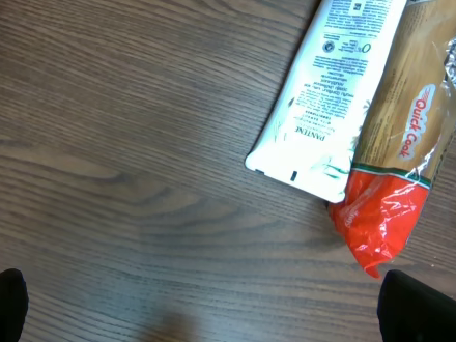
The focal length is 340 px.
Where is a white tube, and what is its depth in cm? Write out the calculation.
Position in the image: (303, 153)
Edge pixels: (292, 67), (374, 93)
Size in the image = sqrt((374 - 292)**2 + (93 - 67)**2) = 86 px
True size ~ 6.0 cm
Depth = focal length * true size / size in the image = 340 * 6.0 / 86 = 23.7 cm
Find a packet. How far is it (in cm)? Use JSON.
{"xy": [422, 97], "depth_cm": 21.1}
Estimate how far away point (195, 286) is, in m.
0.278
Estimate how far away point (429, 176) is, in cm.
20.8
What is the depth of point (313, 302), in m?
0.276
